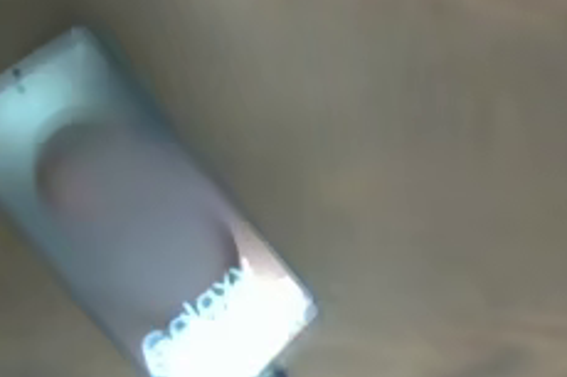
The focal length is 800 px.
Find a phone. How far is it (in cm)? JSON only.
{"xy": [195, 296], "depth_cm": 34.1}
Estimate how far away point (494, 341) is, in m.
0.388
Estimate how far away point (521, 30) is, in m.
0.458
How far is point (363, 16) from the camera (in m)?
0.421
